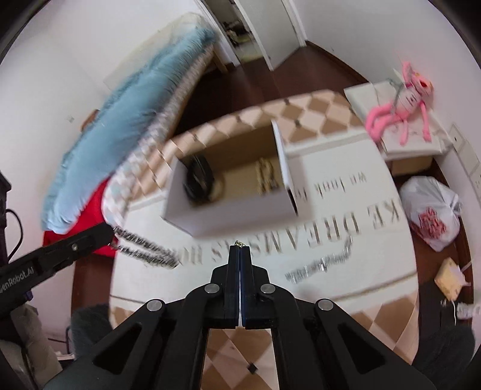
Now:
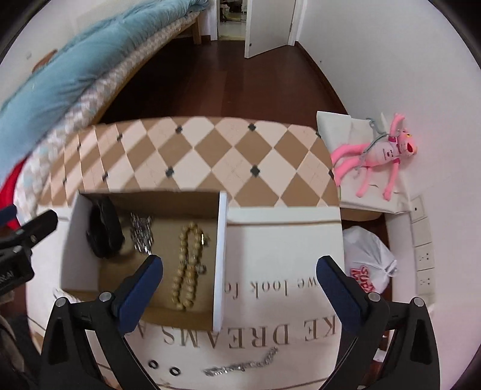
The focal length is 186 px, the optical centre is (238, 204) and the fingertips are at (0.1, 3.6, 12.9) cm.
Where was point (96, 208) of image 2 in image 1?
[192, 163]
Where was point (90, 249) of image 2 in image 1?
[187, 198]
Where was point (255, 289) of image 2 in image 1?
[319, 190]
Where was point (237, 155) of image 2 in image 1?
[282, 120]
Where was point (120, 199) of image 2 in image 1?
[208, 156]
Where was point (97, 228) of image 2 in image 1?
[192, 182]
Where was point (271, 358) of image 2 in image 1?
[348, 249]
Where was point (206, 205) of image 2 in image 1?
[268, 143]
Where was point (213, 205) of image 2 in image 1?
[271, 139]
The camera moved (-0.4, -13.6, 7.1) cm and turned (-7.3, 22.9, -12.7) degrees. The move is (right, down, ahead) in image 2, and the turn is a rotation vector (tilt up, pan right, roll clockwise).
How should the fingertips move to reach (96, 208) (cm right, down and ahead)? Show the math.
Match in image 1: (192, 163)
Lens distortion: large, but it has little effect on this depth
With the camera's turn undone = (192, 163) rotated by (7.3, -22.9, 12.7) degrees = (112, 105)
Disparity in y = 105 - 208 = -103 px
Pixels from centre = 105 - 204 = -99 px
Depth = (focal length * move down - pixels from centre * move ahead) / disparity = (186 * (-13.6) - (-99) * 7.1) / (-103) = (-2529.6 - (-702.9)) / (-103) = -1826.7 / (-103) = 17.7 cm
Right of the camera: about -17.3 cm
Down from the camera: about 0.6 cm
Offset = (right, down, depth) - fingertips = (-17.3, 0.6, 17.7) - (0.1, 3.6, 12.9) = (-17.4, -3.0, 4.8) cm
If I closed now, would that point be between the fingertips? no
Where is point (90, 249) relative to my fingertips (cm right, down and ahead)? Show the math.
Match in image 1: (187, 198)
Lens distortion: too large to triangulate
Estimated depth: about 17.5 cm
Right of the camera: about -18.8 cm
Down from the camera: about 5.7 cm
Offset = (right, down, depth) - fingertips = (-18.8, 5.7, 17.5) - (0.1, 3.6, 12.9) = (-18.9, 2.1, 4.6) cm
If I closed now, would that point be between the fingertips? no
